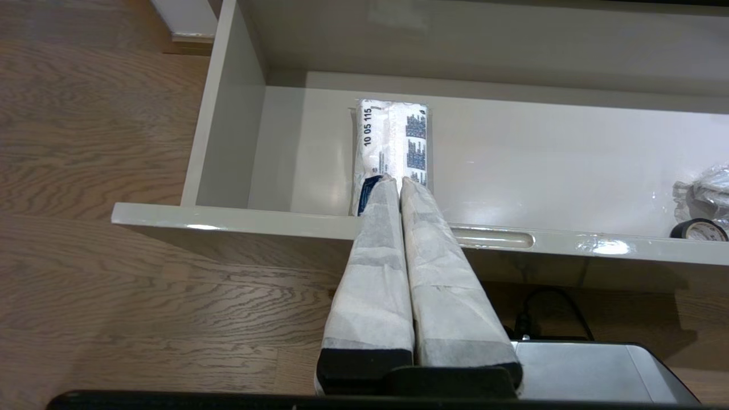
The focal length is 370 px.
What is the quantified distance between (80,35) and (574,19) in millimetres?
1328

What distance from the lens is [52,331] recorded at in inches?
34.19

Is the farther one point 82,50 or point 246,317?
point 82,50

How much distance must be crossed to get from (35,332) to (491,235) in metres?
1.08

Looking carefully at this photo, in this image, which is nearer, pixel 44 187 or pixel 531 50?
pixel 531 50

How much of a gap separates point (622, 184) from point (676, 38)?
0.644ft

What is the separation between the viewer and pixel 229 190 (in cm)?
44.9

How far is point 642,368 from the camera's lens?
59.6 cm

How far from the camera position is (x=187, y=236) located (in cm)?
34.4

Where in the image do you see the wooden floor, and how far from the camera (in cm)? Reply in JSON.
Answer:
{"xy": [114, 143], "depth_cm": 100.3}

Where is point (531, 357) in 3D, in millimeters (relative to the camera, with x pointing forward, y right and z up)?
(590, 269, -237)

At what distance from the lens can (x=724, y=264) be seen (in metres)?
0.29

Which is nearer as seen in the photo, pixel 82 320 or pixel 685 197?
pixel 685 197

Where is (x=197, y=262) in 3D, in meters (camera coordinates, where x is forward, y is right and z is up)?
(0.910, -0.411, -0.129)

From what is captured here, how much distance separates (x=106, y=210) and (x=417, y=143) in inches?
33.12

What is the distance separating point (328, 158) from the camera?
546 millimetres

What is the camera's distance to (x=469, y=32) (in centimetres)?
48.1

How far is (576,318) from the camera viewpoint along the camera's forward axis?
34.61 inches
